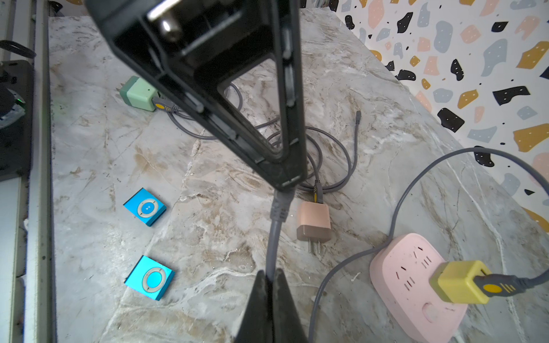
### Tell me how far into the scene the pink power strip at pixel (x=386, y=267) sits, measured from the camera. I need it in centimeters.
23.7

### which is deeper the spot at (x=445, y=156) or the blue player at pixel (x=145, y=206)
spot at (x=445, y=156)

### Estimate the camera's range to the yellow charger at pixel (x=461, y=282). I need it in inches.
8.1

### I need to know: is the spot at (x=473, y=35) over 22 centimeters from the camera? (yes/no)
yes

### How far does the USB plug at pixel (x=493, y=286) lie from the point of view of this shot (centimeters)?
18.7

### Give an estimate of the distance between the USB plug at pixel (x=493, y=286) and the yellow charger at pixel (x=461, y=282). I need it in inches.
0.9

